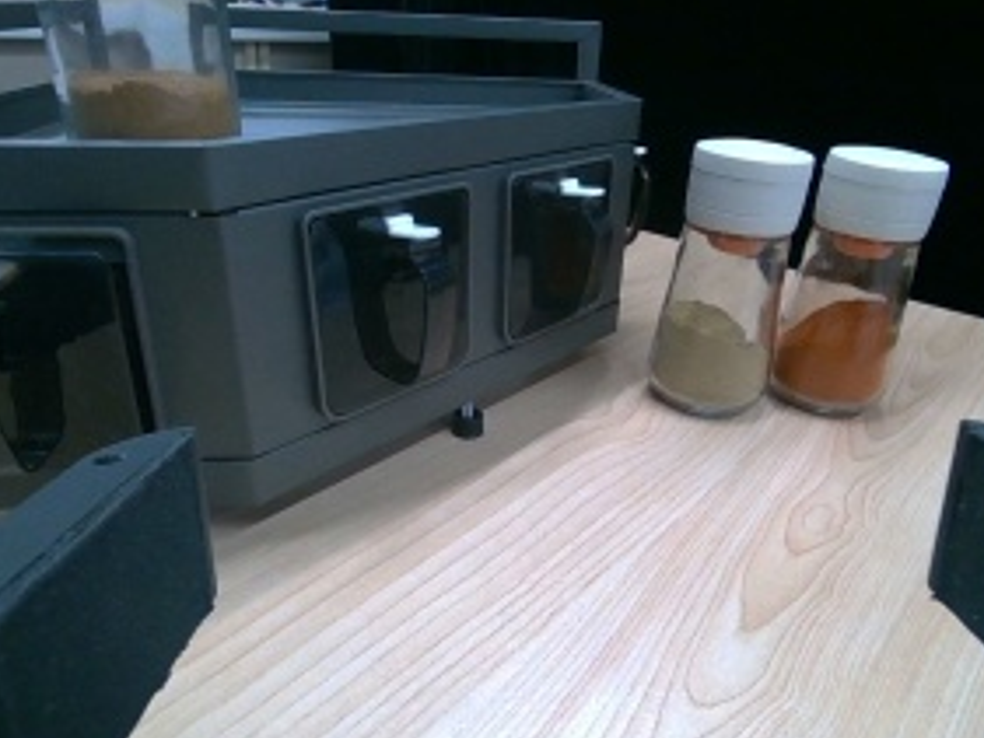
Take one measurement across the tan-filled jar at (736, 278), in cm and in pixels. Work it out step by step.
Actual span ≈ 6.1 cm
Edge pixels: (672, 264), (782, 288)
Span in the image = √((782 − 672)² + (288 − 264)²) = 113 px
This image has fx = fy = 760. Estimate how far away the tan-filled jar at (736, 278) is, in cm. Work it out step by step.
Distance = focal length × actual span ÷ span in the image = 760 × 6.1 ÷ 113 = 41.0 cm
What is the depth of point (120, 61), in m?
0.260
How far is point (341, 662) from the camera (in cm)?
26.1
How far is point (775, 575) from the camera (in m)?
0.319
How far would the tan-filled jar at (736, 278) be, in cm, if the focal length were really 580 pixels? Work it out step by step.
Distance = focal length × actual span ÷ span in the image = 580 × 6.1 ÷ 113 = 31.3 cm
